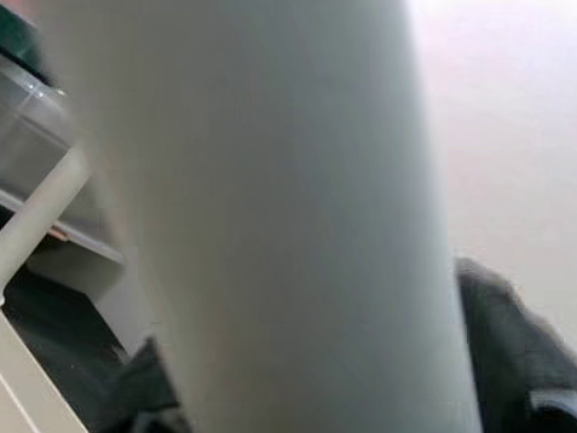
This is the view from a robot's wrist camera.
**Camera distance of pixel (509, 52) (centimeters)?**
Close to 64.3 centimeters.

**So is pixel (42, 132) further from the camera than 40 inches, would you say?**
no

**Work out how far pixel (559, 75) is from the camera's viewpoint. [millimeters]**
It's about 608 millimeters away.

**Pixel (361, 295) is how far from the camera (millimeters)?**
It's about 56 millimeters away.

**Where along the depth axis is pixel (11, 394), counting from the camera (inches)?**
Roughly 16.0 inches from the viewpoint.

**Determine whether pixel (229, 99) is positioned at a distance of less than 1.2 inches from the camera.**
no

